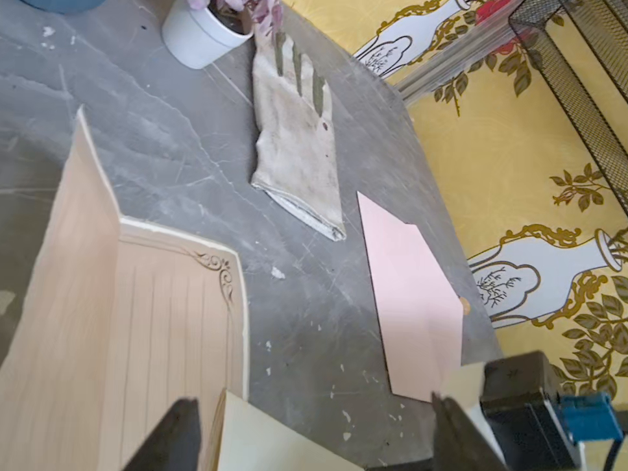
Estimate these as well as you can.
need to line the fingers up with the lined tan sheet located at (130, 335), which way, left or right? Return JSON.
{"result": "left"}
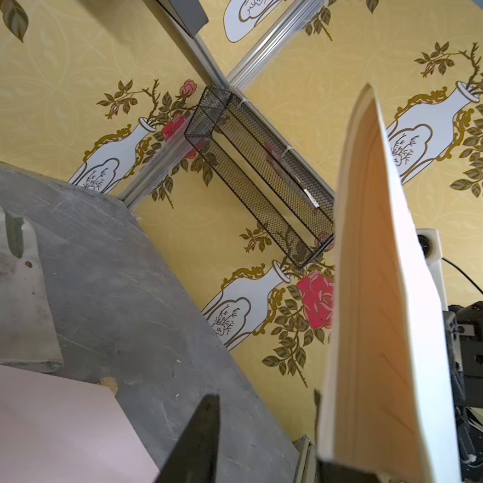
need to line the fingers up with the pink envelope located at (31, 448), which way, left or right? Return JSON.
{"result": "left"}
